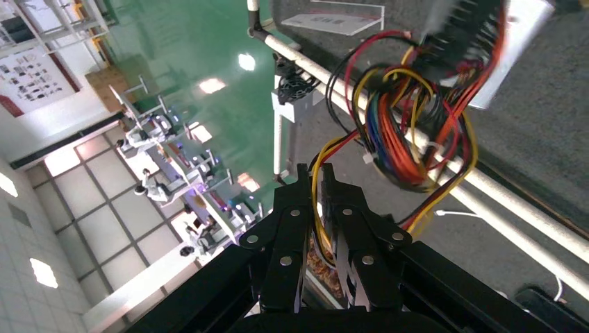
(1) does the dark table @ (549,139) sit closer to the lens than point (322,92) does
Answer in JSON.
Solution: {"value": true}
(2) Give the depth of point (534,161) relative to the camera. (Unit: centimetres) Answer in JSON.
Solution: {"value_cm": 55.9}
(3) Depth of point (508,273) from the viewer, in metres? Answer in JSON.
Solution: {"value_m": 0.789}
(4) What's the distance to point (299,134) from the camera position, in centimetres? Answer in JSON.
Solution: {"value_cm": 121.1}
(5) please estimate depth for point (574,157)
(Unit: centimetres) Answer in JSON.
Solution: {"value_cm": 50.6}
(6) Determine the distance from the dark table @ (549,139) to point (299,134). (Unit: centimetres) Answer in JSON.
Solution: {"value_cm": 81.6}
